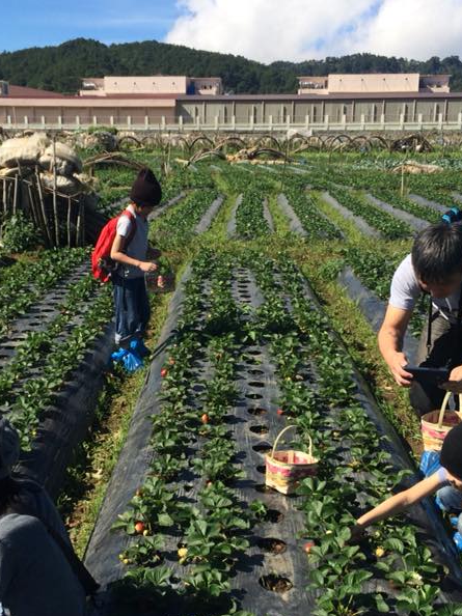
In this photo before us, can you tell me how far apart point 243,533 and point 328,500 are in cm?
52

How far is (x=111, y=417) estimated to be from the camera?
21.4 ft

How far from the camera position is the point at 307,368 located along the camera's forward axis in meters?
6.89

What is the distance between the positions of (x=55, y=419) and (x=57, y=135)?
46.5 m

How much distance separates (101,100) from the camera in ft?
228

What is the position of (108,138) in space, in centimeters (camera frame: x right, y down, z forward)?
(-723, -996, 4237)

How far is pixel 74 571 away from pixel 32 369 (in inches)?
152

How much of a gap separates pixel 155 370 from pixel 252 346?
114 centimetres

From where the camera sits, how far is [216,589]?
3.32m

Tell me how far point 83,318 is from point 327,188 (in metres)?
18.2

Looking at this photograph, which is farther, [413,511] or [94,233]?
[94,233]

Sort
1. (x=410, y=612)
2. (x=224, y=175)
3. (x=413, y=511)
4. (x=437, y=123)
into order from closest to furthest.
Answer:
1. (x=410, y=612)
2. (x=413, y=511)
3. (x=224, y=175)
4. (x=437, y=123)

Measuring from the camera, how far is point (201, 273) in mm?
10946

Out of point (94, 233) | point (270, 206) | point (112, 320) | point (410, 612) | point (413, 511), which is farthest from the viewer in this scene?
point (270, 206)

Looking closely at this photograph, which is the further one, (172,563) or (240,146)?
(240,146)

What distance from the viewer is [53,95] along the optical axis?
7845cm

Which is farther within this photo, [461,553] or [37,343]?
[37,343]

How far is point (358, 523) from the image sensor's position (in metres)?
3.73

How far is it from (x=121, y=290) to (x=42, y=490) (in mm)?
4259

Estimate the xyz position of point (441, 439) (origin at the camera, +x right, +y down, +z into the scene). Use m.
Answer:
(1.28, 0.80, 4.40)

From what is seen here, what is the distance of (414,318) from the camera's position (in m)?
8.30

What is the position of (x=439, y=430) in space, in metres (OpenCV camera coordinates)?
(1.26, 0.75, 4.38)

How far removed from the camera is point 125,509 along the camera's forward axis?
4.30 metres
